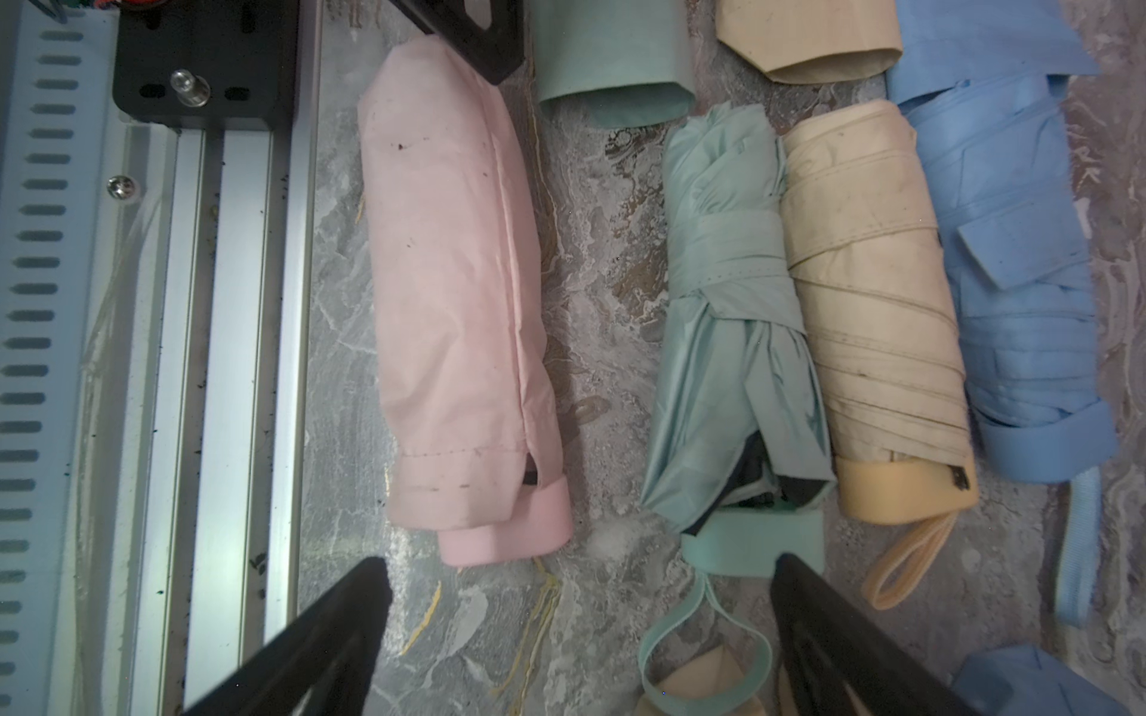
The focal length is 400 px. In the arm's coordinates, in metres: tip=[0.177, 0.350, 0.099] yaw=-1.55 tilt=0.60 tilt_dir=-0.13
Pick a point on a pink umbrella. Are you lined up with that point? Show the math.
Pink umbrella: at (515, 525)
Where the gripper would land if lowered straight down: (560, 515)
Error right in the image: about -0.017 m
Error up in the image: about -0.002 m
Image right, in the arm's axes = (cos(yaw), sin(yaw)) = (cos(-1.55), sin(-1.55)) = (0.021, -1.000)
Image up, in the arm's axes = (-sin(yaw), cos(yaw)) = (1.000, 0.021)
Move = error right * image right + error up * image up = -0.017 * (0.021, -1.000) + (-0.002) * (1.000, 0.021) = (-0.002, 0.017) m
Target = tip + move = (0.177, 0.350) + (-0.002, 0.017) = (0.175, 0.367) m
Distance to move = sqrt((-0.002)^2 + 0.017^2) = 0.017 m
Lined up (within 0.02 m)? 0.017 < 0.02, so yes
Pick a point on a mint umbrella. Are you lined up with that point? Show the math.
Mint umbrella: at (732, 347)
Where the gripper would land if lowered straight down: (560, 515)
Error right in the image: about 0.060 m
Error up in the image: about 0.059 m
Image right, in the arm's axes = (cos(yaw), sin(yaw)) = (cos(-1.55), sin(-1.55)) = (0.021, -1.000)
Image up, in the arm's axes = (-sin(yaw), cos(yaw)) = (1.000, 0.021)
Move = error right * image right + error up * image up = 0.060 * (0.021, -1.000) + 0.059 * (1.000, 0.021) = (0.060, -0.059) m
Target = tip + move = (0.177, 0.350) + (0.060, -0.059) = (0.237, 0.291) m
Distance to move = sqrt(0.060^2 + (-0.059)^2) = 0.084 m
Lined up (within 0.02 m)? 0.084 >= 0.02, so no
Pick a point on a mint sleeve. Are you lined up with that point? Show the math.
Mint sleeve: at (609, 62)
Where the gripper would land if lowered straight down: (560, 515)
Error right in the image: about 0.017 m
Error up in the image: about 0.168 m
Image right, in the arm's axes = (cos(yaw), sin(yaw)) = (cos(-1.55), sin(-1.55)) = (0.021, -1.000)
Image up, in the arm's axes = (-sin(yaw), cos(yaw)) = (1.000, 0.021)
Move = error right * image right + error up * image up = 0.017 * (0.021, -1.000) + 0.168 * (1.000, 0.021) = (0.168, -0.013) m
Target = tip + move = (0.177, 0.350) + (0.168, -0.013) = (0.345, 0.337) m
Distance to move = sqrt(0.168^2 + (-0.013)^2) = 0.169 m
Lined up (within 0.02 m)? 0.169 >= 0.02, so no
